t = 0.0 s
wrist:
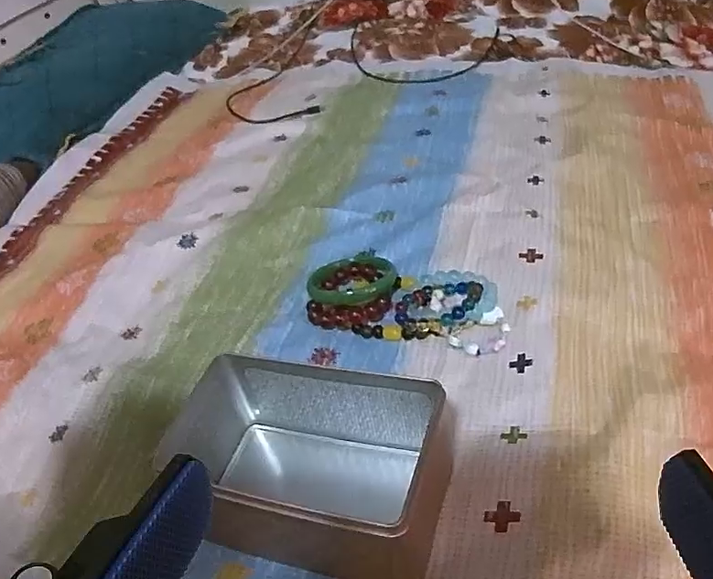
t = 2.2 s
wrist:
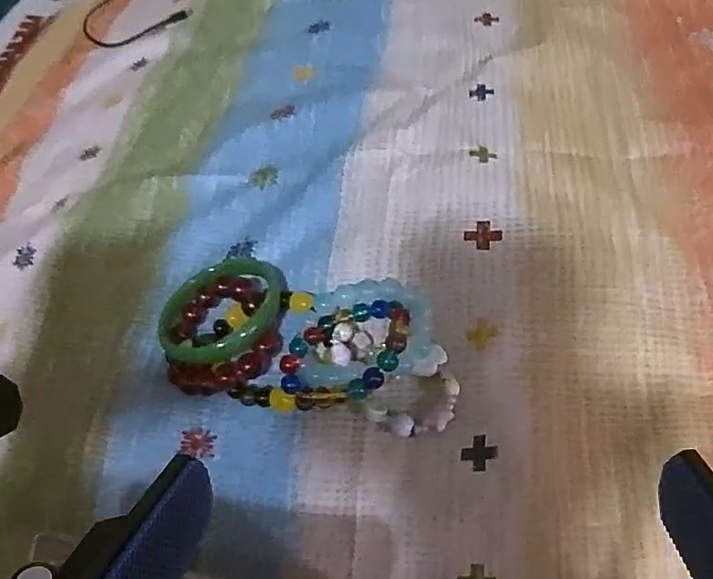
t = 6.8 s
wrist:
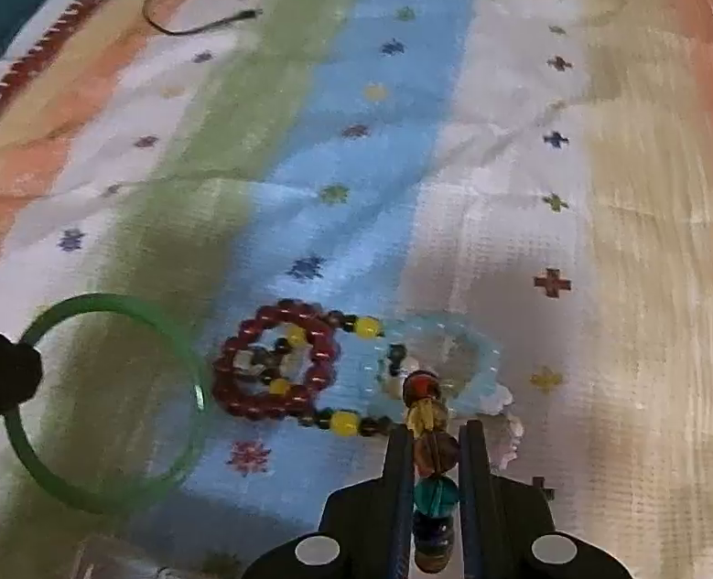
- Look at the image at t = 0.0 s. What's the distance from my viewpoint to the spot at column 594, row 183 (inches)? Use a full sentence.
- From the lens, the spot at column 594, row 183 is about 20.0 in away.
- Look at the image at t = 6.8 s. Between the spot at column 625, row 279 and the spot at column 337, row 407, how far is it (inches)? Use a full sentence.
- The spot at column 337, row 407 and the spot at column 625, row 279 sit about 6.7 in from each other.
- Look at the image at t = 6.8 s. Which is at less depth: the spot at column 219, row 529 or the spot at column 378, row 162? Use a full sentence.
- Depth-wise, of the spot at column 219, row 529 and the spot at column 378, row 162, the nearer is the spot at column 219, row 529.
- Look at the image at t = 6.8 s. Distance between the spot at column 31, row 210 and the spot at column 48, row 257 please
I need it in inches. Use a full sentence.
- Measured in 3D, the distance from the spot at column 31, row 210 to the spot at column 48, row 257 is 3.0 in.
